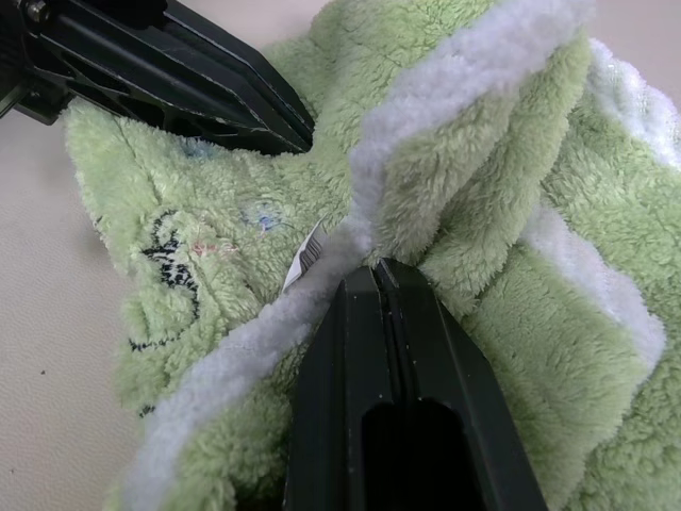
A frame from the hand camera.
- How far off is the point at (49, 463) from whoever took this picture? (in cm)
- 9.6 centimetres.
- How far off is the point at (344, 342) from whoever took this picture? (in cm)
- 6.5 centimetres.
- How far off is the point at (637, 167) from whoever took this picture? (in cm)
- 9.5 centimetres.
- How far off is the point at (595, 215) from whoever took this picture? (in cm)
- 9.4 centimetres.
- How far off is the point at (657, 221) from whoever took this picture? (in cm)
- 8.8 centimetres.
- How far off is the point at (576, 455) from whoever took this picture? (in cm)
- 6.8 centimetres.
